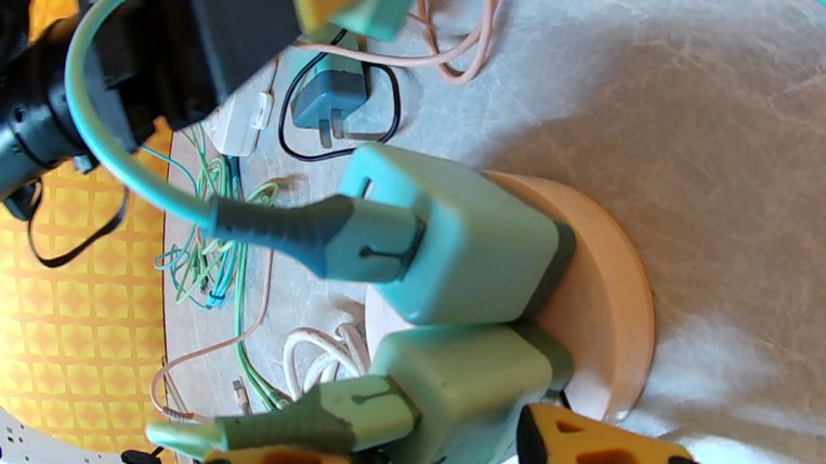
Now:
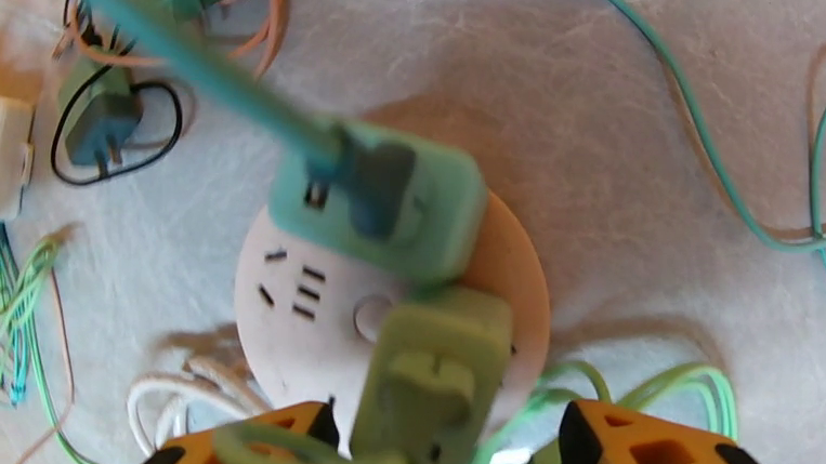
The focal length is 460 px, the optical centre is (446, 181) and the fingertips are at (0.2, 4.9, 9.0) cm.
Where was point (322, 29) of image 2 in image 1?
[542, 36]
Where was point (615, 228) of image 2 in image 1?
[797, 346]
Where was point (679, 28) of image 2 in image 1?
out of view
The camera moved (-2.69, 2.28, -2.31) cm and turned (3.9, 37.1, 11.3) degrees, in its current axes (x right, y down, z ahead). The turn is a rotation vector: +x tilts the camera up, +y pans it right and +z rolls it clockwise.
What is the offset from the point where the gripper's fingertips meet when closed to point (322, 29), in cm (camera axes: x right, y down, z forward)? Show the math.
Same point in image 1: (542, 36)
Lens distortion: too large to triangulate
Depth ≈ 16.7 cm
Right of the camera ≈ -4.9 cm
Down from the camera ≈ -5.9 cm
From the fingertips = (right, down, depth) − fingertips = (-4.9, -5.9, 16.7) − (0.2, 4.9, 9.0) = (-5.1, -10.8, 7.7) cm
Between the fingers? no
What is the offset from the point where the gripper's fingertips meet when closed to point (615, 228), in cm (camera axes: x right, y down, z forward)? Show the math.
Same point in image 1: (797, 346)
Lens distortion: too large to triangulate
Depth ≈ 14.8 cm
Right of the camera ≈ 5.8 cm
Down from the camera ≈ 1.6 cm
From the fingertips = (right, down, depth) − fingertips = (5.8, 1.6, 14.8) − (0.2, 4.9, 9.0) = (5.6, -3.3, 5.8) cm
Between the fingers? no
